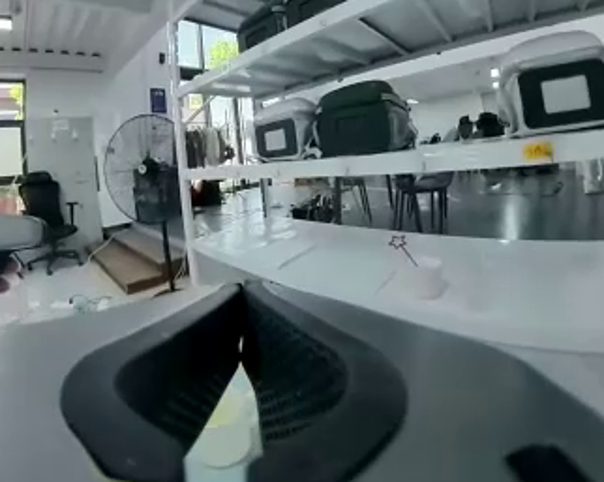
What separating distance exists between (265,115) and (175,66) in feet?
2.02

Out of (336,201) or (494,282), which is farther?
(336,201)

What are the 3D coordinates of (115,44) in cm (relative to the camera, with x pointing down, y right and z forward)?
(-258.3, -255.9, 268.4)

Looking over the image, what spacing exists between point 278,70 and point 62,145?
338.4 centimetres

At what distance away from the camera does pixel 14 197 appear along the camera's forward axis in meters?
2.64

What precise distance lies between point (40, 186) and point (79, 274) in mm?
1268

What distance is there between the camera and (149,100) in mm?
3797

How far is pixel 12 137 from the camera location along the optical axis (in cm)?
252.1

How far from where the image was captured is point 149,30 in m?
2.24

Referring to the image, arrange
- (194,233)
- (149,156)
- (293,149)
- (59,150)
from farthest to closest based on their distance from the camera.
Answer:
1. (59,150)
2. (149,156)
3. (194,233)
4. (293,149)

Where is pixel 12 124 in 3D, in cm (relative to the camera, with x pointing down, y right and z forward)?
(-130.7, -403.1, 246.8)

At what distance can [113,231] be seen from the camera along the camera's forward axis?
136.92 inches

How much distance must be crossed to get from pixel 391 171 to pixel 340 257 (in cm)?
51.0

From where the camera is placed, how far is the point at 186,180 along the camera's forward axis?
1.33 meters

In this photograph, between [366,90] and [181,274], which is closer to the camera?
[366,90]

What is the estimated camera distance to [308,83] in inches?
53.17

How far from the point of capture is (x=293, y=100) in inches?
39.34
